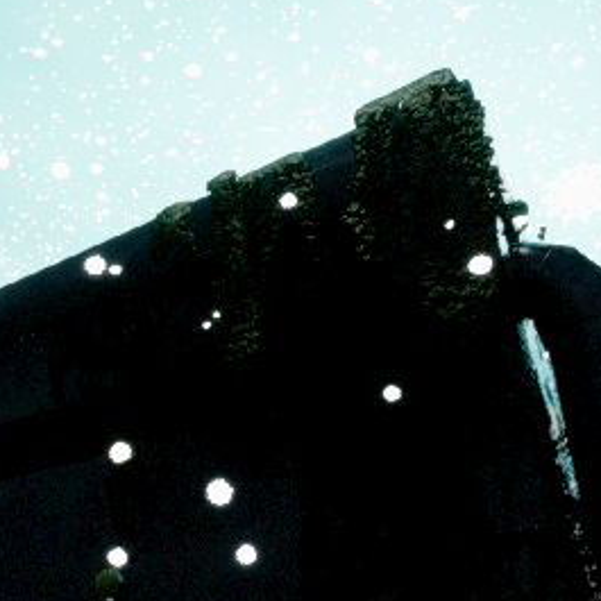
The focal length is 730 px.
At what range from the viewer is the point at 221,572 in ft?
28.1

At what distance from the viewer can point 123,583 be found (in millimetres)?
8975

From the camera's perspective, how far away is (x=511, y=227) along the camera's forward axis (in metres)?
10.9

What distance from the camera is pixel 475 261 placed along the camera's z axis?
3.71 meters

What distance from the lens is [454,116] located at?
9559mm

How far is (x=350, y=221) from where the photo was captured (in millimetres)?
9612

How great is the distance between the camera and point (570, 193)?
2023 millimetres

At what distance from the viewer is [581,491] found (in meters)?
8.75
